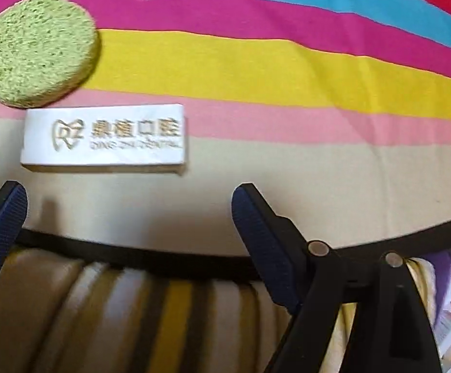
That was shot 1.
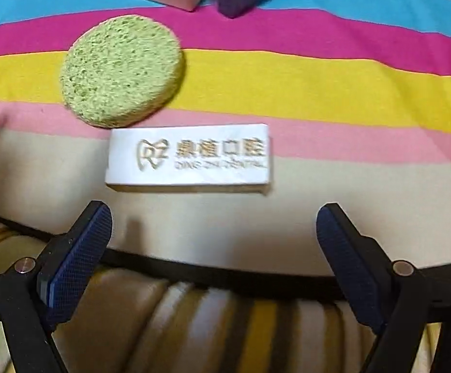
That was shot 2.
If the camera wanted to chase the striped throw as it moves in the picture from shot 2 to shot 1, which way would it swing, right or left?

Left

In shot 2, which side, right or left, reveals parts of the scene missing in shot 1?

Left

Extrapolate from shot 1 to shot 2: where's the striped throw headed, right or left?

Right

